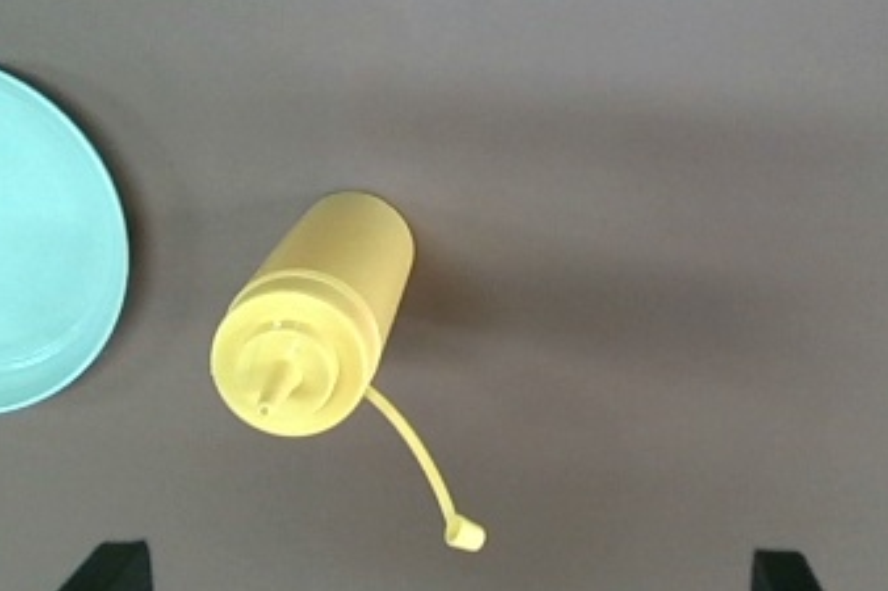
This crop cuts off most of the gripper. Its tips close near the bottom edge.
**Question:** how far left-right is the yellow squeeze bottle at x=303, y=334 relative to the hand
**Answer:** 7 cm to the left, roughly.

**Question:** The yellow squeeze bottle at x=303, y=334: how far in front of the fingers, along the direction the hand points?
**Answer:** The yellow squeeze bottle at x=303, y=334 is 22 cm ahead.

